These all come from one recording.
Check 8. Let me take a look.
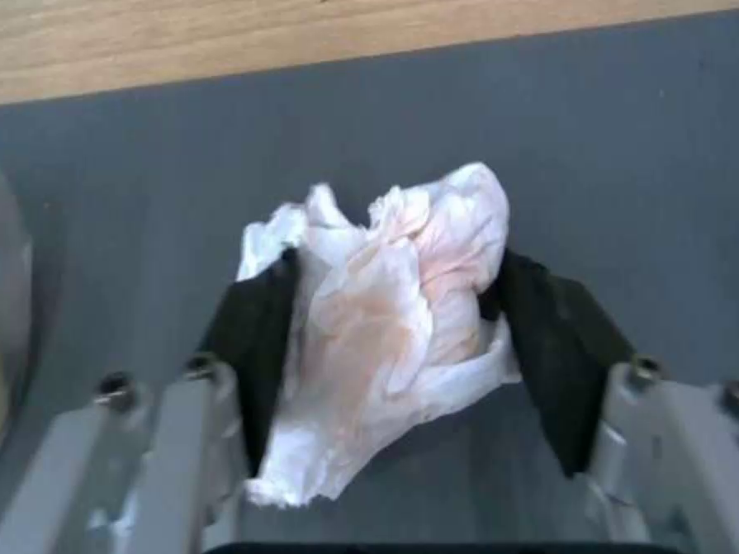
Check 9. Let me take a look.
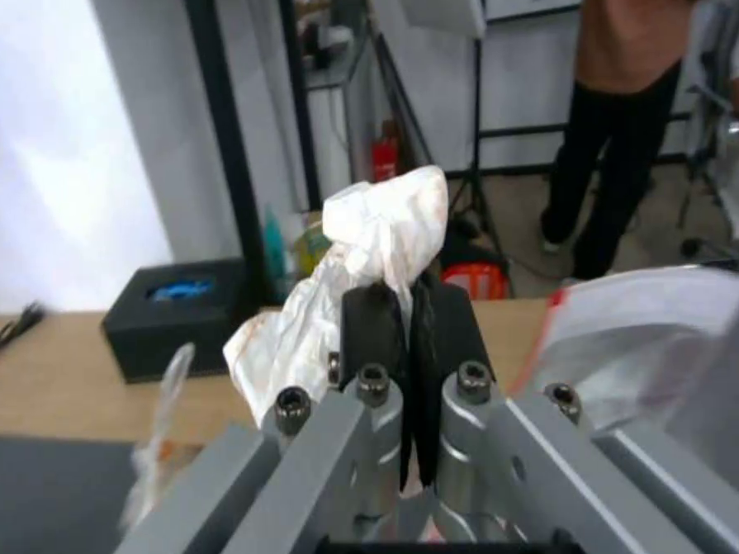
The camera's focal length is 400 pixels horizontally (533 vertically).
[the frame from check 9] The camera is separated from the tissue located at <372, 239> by 128 mm.
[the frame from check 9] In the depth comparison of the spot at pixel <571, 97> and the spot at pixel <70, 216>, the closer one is the spot at pixel <70, 216>.
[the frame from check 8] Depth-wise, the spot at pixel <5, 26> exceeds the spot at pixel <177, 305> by 44 mm.
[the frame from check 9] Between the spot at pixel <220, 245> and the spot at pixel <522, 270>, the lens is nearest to the spot at pixel <220, 245>.
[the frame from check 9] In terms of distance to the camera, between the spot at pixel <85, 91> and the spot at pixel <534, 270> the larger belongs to the spot at pixel <534, 270>.
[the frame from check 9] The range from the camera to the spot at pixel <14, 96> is 633 mm.
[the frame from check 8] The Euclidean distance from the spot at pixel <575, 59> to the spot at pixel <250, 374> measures 149 mm.
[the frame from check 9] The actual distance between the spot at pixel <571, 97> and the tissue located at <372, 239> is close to 1905 mm.
